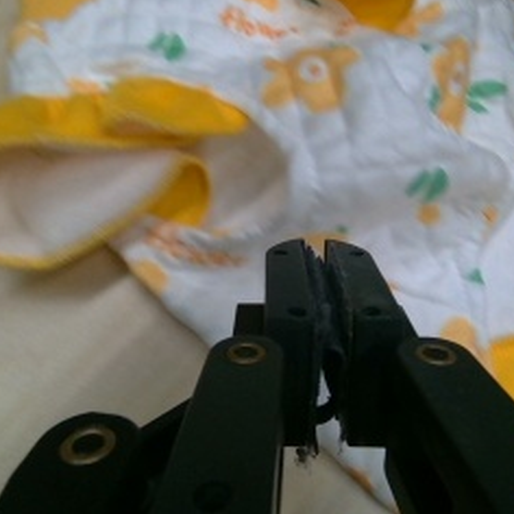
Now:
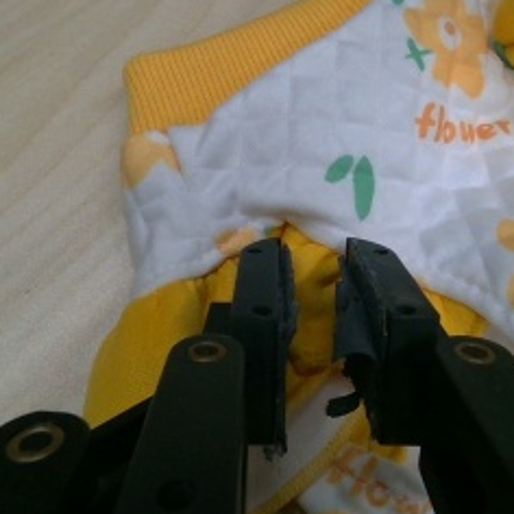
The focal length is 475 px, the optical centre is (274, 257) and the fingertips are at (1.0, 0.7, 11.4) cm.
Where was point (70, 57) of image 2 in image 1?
out of view
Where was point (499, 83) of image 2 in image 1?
[291, 5]
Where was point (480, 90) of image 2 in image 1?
[275, 7]
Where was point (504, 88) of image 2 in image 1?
[295, 8]
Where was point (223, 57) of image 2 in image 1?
out of view
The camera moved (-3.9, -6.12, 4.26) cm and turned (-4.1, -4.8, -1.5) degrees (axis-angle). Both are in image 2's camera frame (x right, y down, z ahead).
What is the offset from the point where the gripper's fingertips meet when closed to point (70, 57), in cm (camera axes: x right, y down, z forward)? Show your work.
Same point in image 1: out of view, so can't triangulate
Estimated depth ≈ 13.9 cm
Right of the camera = (x − centre x) × depth ÷ focal length = (70 − 274) × 13.9 ÷ 475 = -6.0 cm
Down from the camera = (y − centre y) × depth ÷ focal length = (57 − 257) × 13.9 ÷ 475 = -5.9 cm
Offset = (right, down, depth) − fingertips = (-6.0, -5.9, 13.9) − (1.0, 0.7, 11.4) = (-7.0, -6.6, 2.5) cm
Would closing now pinch that exact spot? no
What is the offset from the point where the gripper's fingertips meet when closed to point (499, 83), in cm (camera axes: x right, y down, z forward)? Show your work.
Same point in image 1: (291, 5)
Lens distortion: small
Without the rotation = (291, 5) rotated by (4.1, 4.8, 1.5) degrees = (340, -41)
Disparity in x = 340 − 499 = -159 px
Pixels from centre = 340 − 274 = 66 px
Depth = (focal length × move right − pixels from centre × move ahead) ÷ disparity = (475 × (-3.9) − 66 × 4.26) ÷ (-159) = (-1852.5 − 281.16) ÷ (-159) = -2133.66 ÷ (-159) = 13.4 cm
Right of the camera = (x − centre x) × depth ÷ focal length = (499 − 274) × 13.4 ÷ 475 = 6.3 cm
Down from the camera = (y − centre y) × depth ÷ focal length = (83 − 257) × 13.4 ÷ 475 = -4.9 cm
Offset = (right, down, depth) − fingertips = (6.3, -4.9, 13.4) − (1.0, 0.7, 11.4) = (5.3, -5.6, 2.0) cm
Would closing now pinch that exact spot? no
